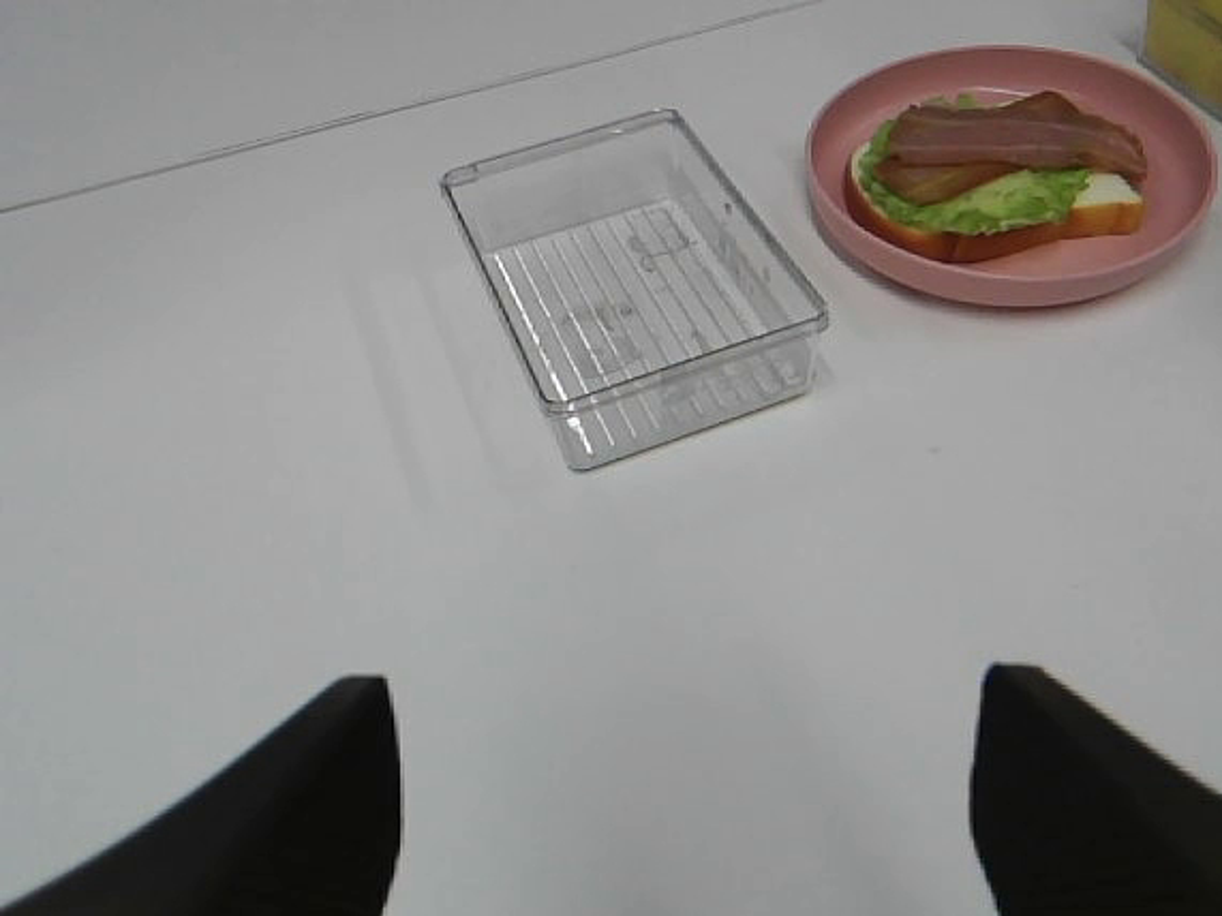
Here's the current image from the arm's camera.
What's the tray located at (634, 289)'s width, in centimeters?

It measures about 13.6cm.

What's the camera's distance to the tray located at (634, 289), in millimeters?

Around 552mm.

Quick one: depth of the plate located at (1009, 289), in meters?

0.504m from the camera.

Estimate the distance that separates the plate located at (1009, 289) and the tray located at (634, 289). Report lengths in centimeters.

About 18.7cm apart.

